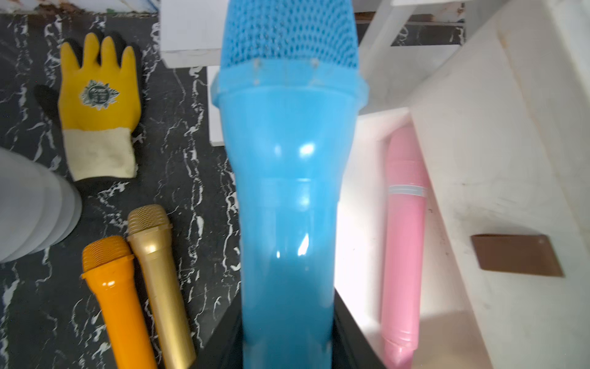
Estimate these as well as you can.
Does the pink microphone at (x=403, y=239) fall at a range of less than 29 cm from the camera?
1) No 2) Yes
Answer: 2) Yes
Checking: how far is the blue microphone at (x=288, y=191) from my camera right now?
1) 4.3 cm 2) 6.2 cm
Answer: 2) 6.2 cm
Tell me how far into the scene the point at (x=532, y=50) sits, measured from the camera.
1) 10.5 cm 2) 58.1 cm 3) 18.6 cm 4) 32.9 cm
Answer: 1) 10.5 cm
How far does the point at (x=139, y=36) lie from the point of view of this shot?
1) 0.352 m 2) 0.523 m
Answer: 1) 0.352 m
